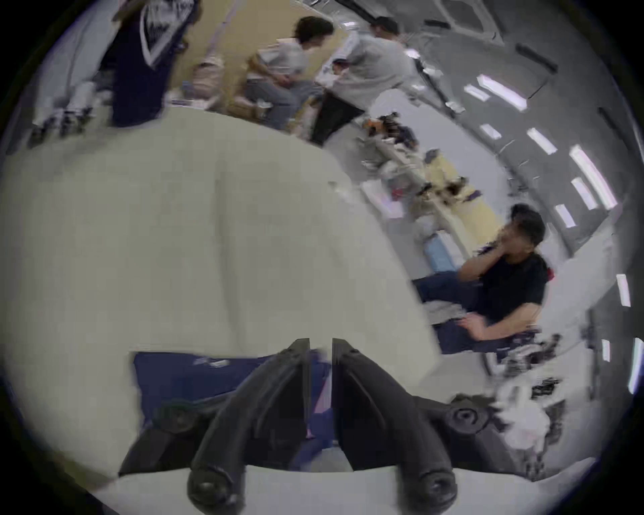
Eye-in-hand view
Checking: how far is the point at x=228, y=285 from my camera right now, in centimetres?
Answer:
29
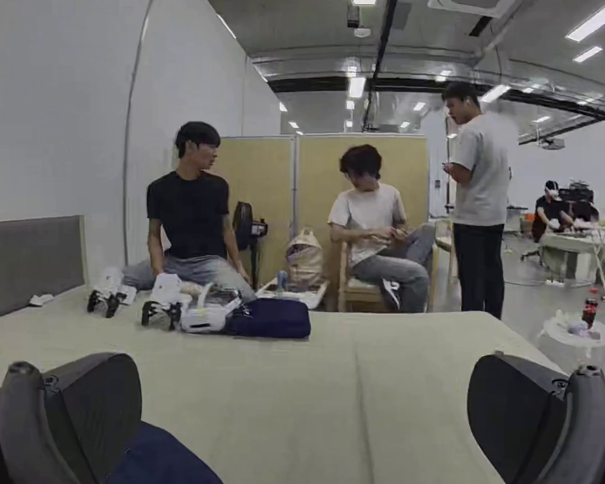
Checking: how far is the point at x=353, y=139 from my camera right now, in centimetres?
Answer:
203
